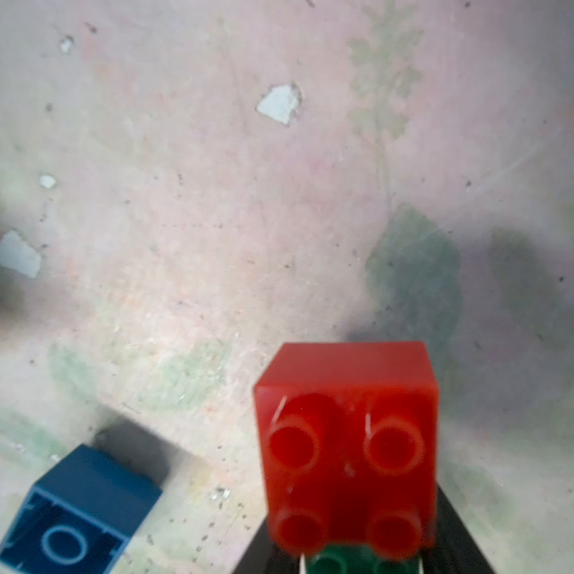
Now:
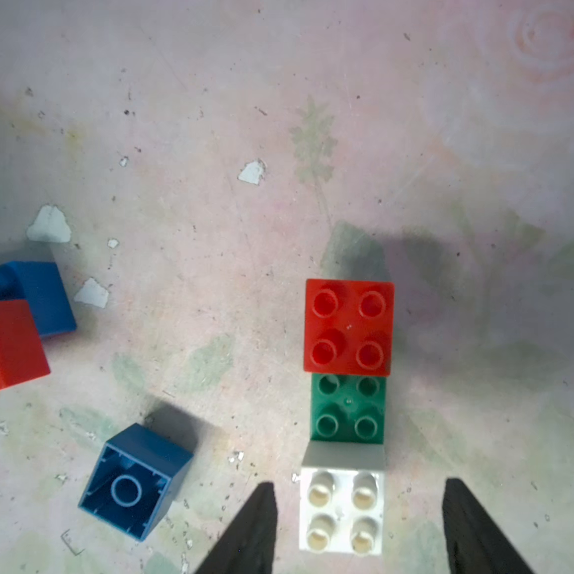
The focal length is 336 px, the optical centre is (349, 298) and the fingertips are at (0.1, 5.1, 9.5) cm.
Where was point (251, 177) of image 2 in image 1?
[278, 110]
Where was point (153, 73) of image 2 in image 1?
out of view
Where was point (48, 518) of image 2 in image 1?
out of view
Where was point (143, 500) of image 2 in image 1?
[89, 560]
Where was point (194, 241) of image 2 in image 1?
[178, 199]
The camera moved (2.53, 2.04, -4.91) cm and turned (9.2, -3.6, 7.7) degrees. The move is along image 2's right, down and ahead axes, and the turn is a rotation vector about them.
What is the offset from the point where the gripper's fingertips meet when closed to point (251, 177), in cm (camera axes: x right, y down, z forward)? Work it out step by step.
Same point in image 1: (278, 110)
Lens distortion: small
With the camera's turn undone = (278, 110) rotated by (-9.2, 3.6, -7.7) degrees = (285, 186)
Disparity in x = 285 - 251 = 34 px
Pixels from centre = 285 - 349 = -64 px
Depth = (focal length * move right - pixels from centre * move ahead) / disparity = (336 * 2.53 - (-64) * (-4.91)) / 34 = (850.08 - 314.24) / 34 = 535.84 / 34 = 15.8 cm
Right of the camera ~ -4.6 cm
Down from the camera ~ -5.3 cm
Offset = (right, down, depth) - fingertips = (-4.6, -5.3, 15.8) - (0.1, 5.1, 9.5) = (-4.7, -10.4, 6.3) cm
Is that point where the fingertips would close? no
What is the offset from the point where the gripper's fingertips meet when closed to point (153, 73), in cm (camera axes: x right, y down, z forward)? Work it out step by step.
Same point in image 1: out of view, so can't triangulate
Depth by eye ~ 15.4 cm
Right of the camera ~ -9.0 cm
Down from the camera ~ -9.6 cm
Offset = (right, down, depth) - fingertips = (-9.0, -9.6, 15.4) - (0.1, 5.1, 9.5) = (-9.1, -14.7, 5.9) cm
Is that point where the fingertips would close? no
